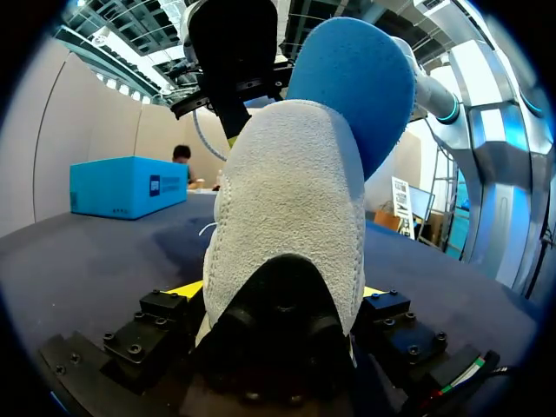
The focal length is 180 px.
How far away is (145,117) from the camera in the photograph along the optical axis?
67.80 inches

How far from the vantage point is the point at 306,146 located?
0.060m

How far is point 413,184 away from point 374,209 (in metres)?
1.017

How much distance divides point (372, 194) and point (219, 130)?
2.203 meters

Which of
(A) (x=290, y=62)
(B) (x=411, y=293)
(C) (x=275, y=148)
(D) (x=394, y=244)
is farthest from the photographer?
(D) (x=394, y=244)

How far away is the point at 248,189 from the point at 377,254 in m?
0.270

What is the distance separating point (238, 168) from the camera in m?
0.064

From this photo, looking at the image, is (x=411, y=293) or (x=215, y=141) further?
(x=215, y=141)

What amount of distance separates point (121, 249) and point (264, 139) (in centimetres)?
25.1

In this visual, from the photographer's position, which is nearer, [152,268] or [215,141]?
[152,268]

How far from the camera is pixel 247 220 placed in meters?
0.061

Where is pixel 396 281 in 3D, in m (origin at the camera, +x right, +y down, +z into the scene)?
(0.140, 0.080, 0.170)

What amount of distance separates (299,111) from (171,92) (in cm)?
584.8

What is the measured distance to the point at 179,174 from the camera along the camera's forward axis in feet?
1.880

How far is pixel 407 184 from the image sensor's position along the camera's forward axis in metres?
2.068

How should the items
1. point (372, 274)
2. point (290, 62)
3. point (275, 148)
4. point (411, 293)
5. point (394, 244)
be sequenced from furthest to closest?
point (394, 244) → point (372, 274) → point (411, 293) → point (290, 62) → point (275, 148)

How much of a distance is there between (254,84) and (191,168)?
2.605 metres

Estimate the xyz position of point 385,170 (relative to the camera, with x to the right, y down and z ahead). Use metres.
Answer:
(1.442, -0.559, 2.087)

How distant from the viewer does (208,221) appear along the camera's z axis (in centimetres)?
38.3

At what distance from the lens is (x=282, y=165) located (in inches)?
2.39

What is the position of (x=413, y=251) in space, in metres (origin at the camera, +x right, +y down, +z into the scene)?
(0.255, 0.072, 0.269)

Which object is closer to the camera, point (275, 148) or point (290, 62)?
point (275, 148)

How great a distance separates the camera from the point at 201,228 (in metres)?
0.329
